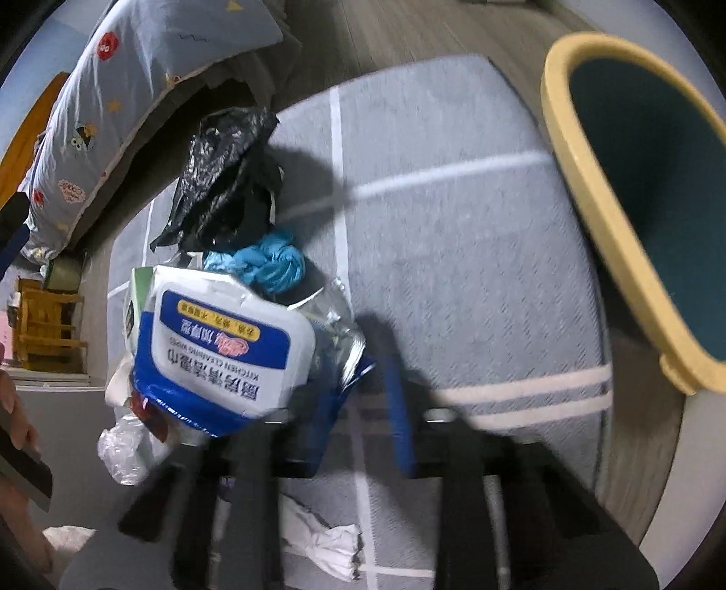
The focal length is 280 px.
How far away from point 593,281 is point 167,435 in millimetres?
292

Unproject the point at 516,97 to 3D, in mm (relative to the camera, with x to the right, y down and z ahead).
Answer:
(101, -129, 124)

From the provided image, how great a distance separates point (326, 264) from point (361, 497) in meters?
0.14

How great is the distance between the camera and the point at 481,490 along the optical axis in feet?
0.16

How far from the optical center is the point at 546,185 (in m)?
0.11

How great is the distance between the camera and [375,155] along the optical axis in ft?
0.51

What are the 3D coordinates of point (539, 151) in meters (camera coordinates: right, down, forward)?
(0.100, -0.081, 0.116)

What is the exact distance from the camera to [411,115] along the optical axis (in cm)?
14.9

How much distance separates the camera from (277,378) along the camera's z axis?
4.71 inches

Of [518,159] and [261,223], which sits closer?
[518,159]

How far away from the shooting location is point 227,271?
0.14 meters

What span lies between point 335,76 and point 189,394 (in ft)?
2.15

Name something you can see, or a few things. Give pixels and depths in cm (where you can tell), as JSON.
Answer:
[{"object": "wipes pack", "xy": [223, 359], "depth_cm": 12.2}, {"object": "rug", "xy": [454, 254], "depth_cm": 13.2}, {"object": "black bag", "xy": [227, 182], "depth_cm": 13.3}, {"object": "white tissue", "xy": [327, 545]}, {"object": "yellow-rimmed bin", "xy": [635, 191]}]

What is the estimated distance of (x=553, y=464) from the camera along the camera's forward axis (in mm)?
51

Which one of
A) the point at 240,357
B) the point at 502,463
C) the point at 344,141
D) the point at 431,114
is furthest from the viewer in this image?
the point at 344,141

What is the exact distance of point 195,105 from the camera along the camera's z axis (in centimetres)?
70.0

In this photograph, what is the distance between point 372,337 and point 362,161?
0.347 feet
